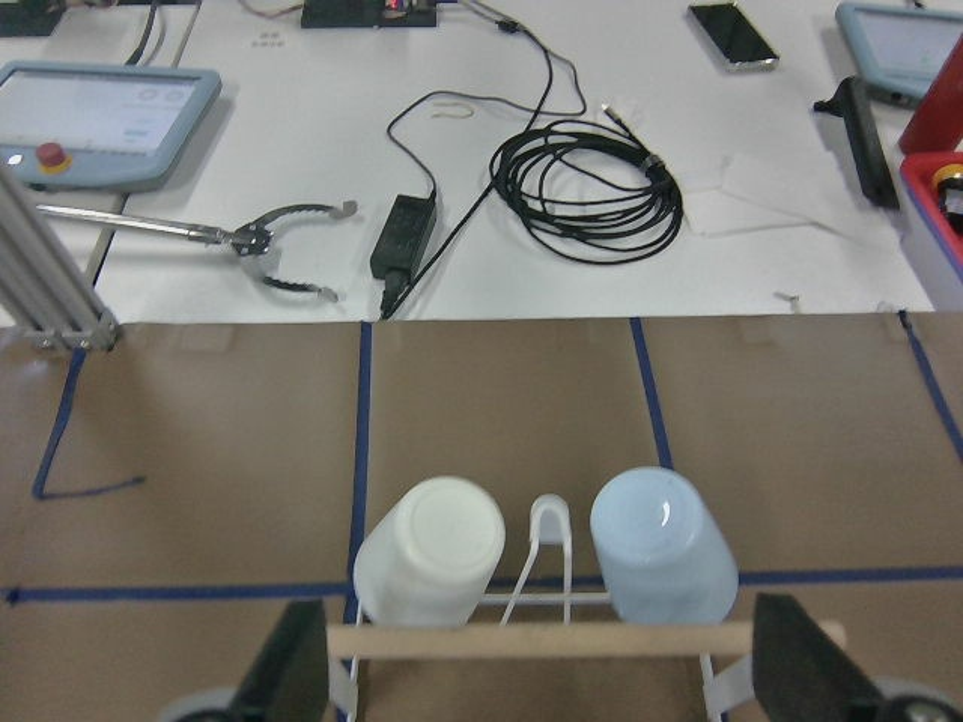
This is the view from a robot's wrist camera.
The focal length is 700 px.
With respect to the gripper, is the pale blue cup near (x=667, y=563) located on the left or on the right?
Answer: right
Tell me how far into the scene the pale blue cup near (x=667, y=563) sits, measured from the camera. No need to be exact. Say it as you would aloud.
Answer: thirty-five centimetres
